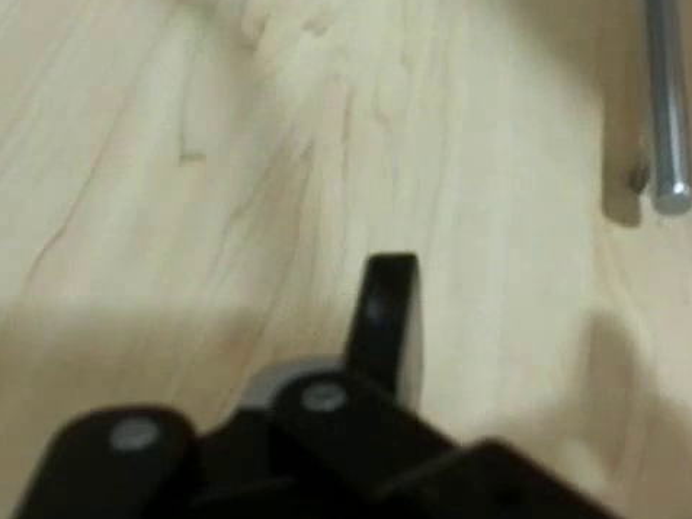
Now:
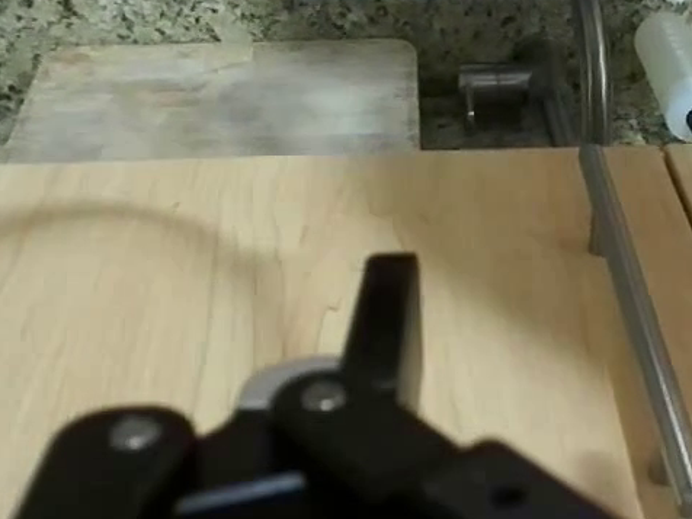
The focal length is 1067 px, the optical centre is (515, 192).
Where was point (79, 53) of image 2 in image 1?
out of view
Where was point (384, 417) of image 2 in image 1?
on the gripper
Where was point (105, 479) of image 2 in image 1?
on the gripper
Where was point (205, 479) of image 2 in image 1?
on the gripper
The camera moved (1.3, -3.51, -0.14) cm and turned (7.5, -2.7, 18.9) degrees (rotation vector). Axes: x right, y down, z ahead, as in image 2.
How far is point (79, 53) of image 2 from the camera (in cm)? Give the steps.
Same point in image 1: out of view, so can't triangulate
Depth by eye ~ 107.9 cm
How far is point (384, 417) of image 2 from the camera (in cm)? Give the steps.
Same point in image 1: it moves with the camera, so can't triangulate
Depth by eye ~ 11.2 cm
